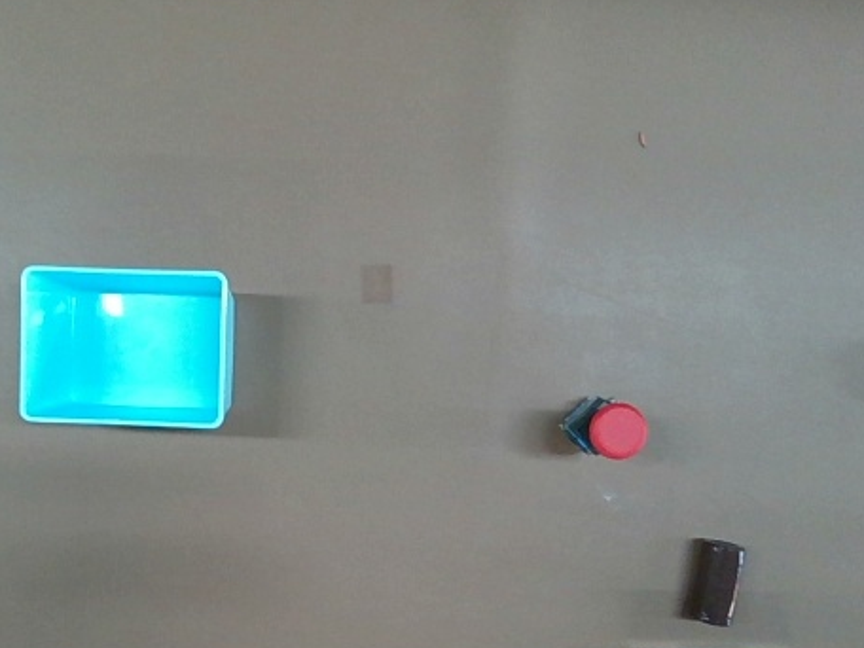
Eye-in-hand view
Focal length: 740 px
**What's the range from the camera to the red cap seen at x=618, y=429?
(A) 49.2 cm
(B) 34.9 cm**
A

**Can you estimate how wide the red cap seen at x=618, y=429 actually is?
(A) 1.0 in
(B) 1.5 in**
B

